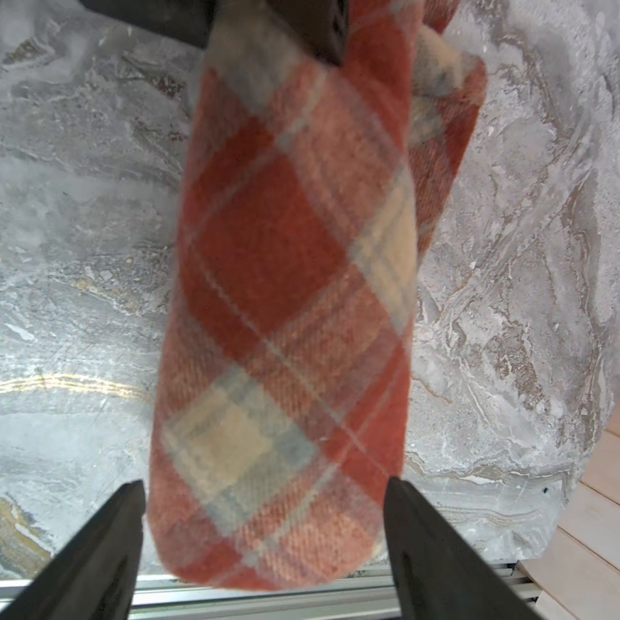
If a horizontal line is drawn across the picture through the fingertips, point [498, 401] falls above it.
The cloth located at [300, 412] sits 1.3 in from the gripper's fingertips.
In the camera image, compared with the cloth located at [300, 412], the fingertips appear lower.
